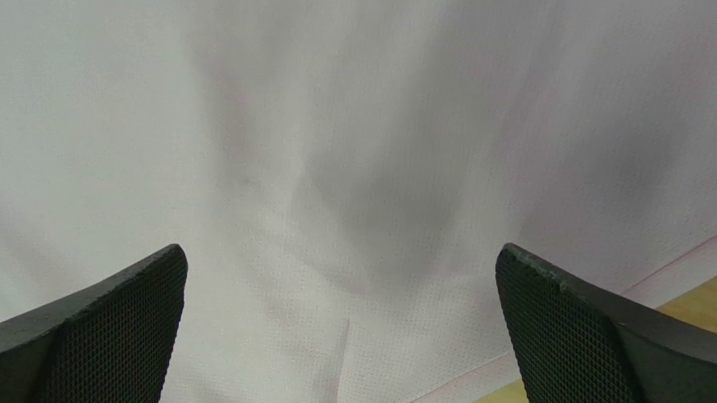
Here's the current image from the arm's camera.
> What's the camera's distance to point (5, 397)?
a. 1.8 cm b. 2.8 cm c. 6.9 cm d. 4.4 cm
c. 6.9 cm
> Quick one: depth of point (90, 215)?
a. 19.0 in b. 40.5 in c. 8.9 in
c. 8.9 in
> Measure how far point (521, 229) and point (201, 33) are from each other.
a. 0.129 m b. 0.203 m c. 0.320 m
a. 0.129 m
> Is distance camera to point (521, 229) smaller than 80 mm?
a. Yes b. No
b. No
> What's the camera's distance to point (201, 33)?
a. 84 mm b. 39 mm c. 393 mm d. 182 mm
d. 182 mm
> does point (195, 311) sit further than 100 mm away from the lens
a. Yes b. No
a. Yes
